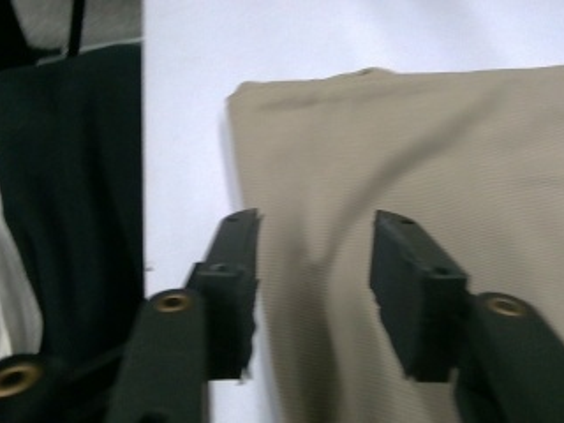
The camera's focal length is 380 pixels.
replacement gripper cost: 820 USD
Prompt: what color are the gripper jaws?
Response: black

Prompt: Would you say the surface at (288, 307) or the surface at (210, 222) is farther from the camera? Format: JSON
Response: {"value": "surface at (210, 222)"}

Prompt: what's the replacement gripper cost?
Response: 820 USD

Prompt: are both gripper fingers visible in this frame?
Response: Yes, both fingers are in view.

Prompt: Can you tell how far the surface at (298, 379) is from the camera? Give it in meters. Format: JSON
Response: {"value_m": 0.100}

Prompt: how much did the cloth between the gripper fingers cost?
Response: can't tell from the photo

